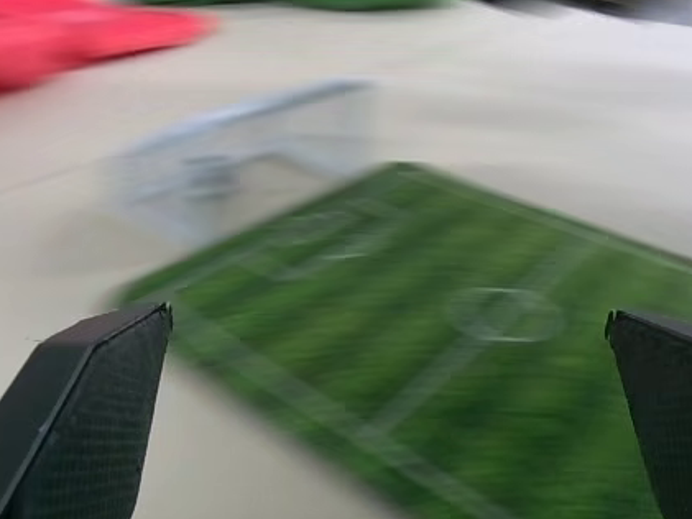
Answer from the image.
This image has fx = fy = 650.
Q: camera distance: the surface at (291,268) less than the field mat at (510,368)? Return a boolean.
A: false
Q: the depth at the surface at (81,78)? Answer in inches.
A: I'd estimate 19.7 in.
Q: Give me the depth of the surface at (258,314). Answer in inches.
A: Depth: 9.3 in.
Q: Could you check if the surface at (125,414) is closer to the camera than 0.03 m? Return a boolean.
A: false
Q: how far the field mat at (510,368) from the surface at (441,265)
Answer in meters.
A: Estimated: 0.069 m.
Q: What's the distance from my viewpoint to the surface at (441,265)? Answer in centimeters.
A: Roughly 27.4 cm from the viewpoint.
